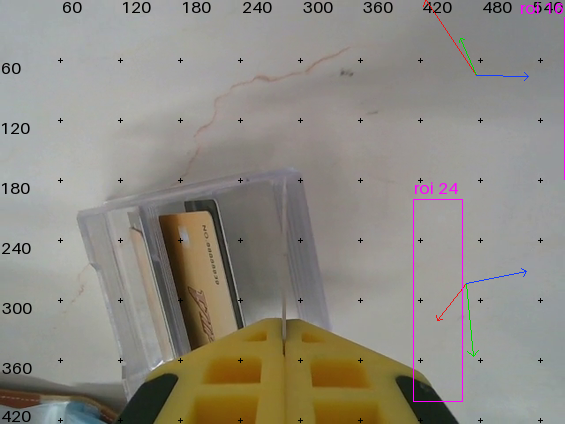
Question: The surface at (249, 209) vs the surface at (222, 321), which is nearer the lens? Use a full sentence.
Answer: Comparing how far the surface at (249, 209) and the surface at (222, 321) are from the camera, the nearer is the surface at (222, 321).

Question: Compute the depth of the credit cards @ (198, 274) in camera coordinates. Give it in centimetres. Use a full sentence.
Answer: From the lens, the credit cards @ (198, 274) is about 14.8 cm away.

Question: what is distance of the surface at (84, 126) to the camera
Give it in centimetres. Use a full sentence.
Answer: The camera sees the surface at (84, 126) at a depth of 19.0 cm.

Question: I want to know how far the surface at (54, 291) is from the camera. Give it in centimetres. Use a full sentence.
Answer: From the viewpoint of this photo, the surface at (54, 291) is 20.6 cm away.

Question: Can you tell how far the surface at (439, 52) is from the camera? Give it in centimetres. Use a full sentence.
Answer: From where the picture was taken, the surface at (439, 52) is about 16.8 cm away.

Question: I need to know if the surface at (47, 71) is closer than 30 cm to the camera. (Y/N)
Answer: Y

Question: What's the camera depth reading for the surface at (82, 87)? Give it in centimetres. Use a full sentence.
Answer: From the viewpoint of this photo, the surface at (82, 87) is 18.8 cm away.

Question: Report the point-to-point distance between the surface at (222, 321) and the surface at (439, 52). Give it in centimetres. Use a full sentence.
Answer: The surface at (222, 321) and the surface at (439, 52) are 16.1 cm apart.

